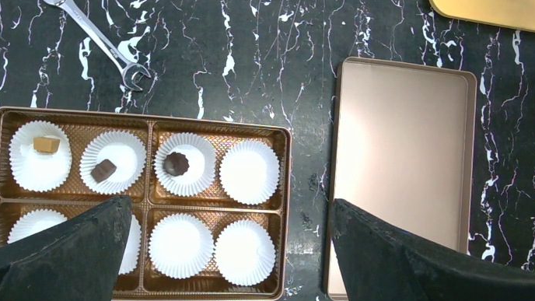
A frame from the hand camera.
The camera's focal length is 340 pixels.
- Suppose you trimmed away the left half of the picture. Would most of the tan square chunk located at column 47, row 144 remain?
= no
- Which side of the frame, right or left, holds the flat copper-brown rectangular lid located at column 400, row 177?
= right
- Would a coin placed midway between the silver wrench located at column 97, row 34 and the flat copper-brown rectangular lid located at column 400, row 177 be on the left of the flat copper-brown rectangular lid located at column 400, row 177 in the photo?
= yes
